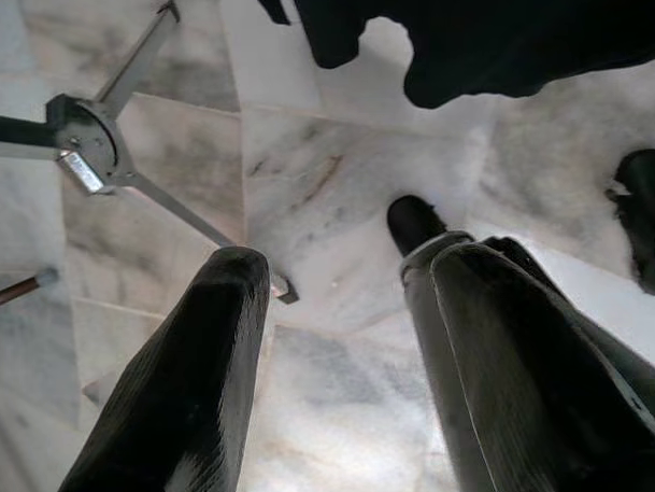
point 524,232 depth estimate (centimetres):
61.6
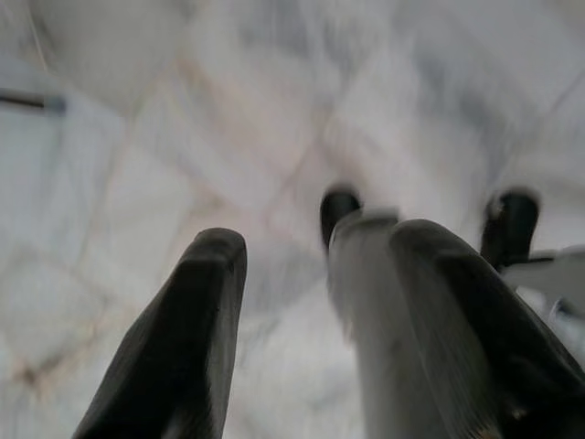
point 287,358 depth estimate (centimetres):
63.9
